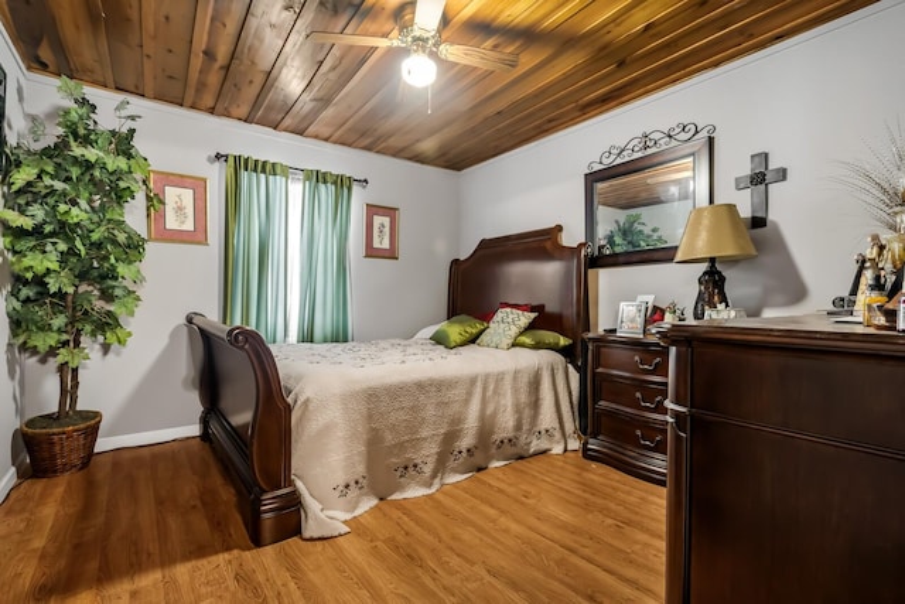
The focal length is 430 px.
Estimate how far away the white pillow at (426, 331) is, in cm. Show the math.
Edges: (412, 337), (444, 324)
Actual size ~ 32.8 cm
Size in pixels = sqrt((444 - 412)**2 + (337 - 324)**2) = 35 px
Distance = focal length * actual size / size in pixels = 430 * 32.8 / 35 = 403.0 cm
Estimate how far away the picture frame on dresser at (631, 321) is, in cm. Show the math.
Edges: (631, 301), (631, 336)
Actual size ~ 23.7 cm
Size in pixels = 336 - 301 = 35 px
Distance = focal length * actual size / size in pixels = 430 * 23.7 / 35 = 291.2 cm
